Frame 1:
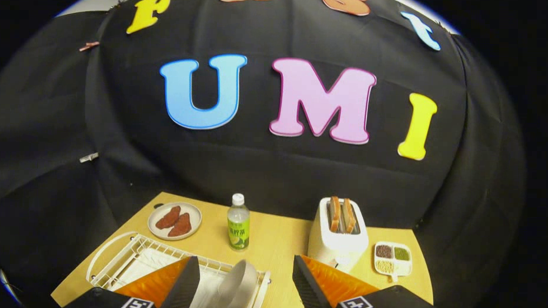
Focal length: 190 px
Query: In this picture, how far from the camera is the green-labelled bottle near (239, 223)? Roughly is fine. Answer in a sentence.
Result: In this image, the depth of the green-labelled bottle near (239, 223) is roughly 429mm.
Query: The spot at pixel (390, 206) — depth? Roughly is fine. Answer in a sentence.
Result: From the viewpoint of this photo, the spot at pixel (390, 206) is 714mm away.
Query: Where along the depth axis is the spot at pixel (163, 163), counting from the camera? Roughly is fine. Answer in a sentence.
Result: The distance between the lens and the spot at pixel (163, 163) is 718mm.
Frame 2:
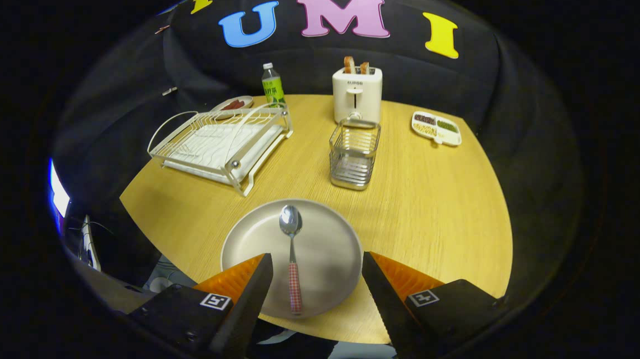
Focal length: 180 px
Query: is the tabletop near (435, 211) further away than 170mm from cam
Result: yes
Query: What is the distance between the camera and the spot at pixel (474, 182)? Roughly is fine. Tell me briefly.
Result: The spot at pixel (474, 182) sits 289mm from the camera.
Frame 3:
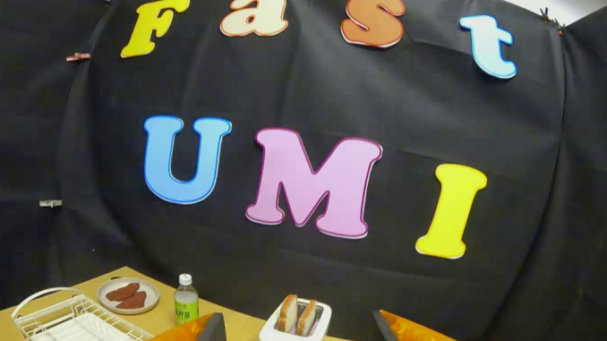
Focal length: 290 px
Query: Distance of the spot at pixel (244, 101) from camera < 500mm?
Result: no
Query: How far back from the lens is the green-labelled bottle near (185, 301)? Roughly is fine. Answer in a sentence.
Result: The estimated depth of the green-labelled bottle near (185, 301) from the camera is 555mm.
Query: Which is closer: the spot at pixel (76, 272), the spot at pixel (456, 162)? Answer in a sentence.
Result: Of the spot at pixel (76, 272) and the spot at pixel (456, 162), the camera is closer to the spot at pixel (456, 162).
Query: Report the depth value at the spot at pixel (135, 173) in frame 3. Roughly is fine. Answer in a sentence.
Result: The camera sees the spot at pixel (135, 173) in frame 3 at a depth of 900mm.
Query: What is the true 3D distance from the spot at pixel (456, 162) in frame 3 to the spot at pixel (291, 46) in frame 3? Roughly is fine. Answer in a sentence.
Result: distance from the spot at pixel (456, 162) in frame 3 to the spot at pixel (291, 46) in frame 3 is roughly 602mm
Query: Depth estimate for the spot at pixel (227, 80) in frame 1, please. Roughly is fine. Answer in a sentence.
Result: Along the camera's viewing axis, the spot at pixel (227, 80) in frame 1 is 588mm out.
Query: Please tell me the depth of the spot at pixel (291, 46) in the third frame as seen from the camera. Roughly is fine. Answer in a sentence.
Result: The estimated depth of the spot at pixel (291, 46) in the third frame from the camera is 804mm.
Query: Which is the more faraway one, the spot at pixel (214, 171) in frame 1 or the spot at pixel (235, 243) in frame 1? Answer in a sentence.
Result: In terms of distance to the camera, between the spot at pixel (214, 171) in frame 1 and the spot at pixel (235, 243) in frame 1 the larger belongs to the spot at pixel (214, 171) in frame 1.
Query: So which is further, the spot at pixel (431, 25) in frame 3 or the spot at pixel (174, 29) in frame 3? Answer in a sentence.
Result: Out of the spot at pixel (431, 25) in frame 3 and the spot at pixel (174, 29) in frame 3, the one further from the camera is the spot at pixel (174, 29) in frame 3.
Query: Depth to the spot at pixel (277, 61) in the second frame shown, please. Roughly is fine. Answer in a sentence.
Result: From where the picture was taken, the spot at pixel (277, 61) in the second frame shown is about 621mm away.
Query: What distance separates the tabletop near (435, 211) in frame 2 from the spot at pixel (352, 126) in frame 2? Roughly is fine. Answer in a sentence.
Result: The spot at pixel (352, 126) in frame 2 lies at a distance from the tabletop near (435, 211) in frame 2 of about 314mm.
